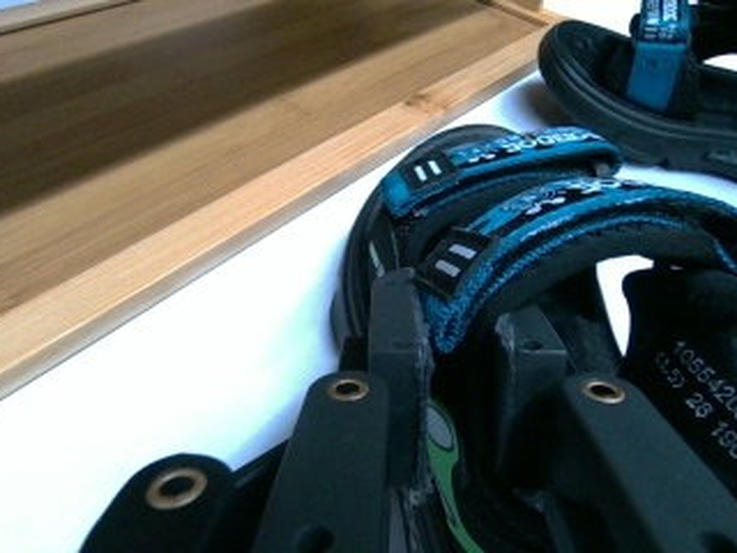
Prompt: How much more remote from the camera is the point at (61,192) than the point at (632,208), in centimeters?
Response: 11.6 cm

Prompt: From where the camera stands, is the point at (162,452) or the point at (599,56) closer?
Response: the point at (162,452)

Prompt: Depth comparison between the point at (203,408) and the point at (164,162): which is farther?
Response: the point at (164,162)

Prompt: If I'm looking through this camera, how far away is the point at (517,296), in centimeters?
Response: 7.9 cm

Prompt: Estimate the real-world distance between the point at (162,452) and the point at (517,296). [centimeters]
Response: 10.9 cm

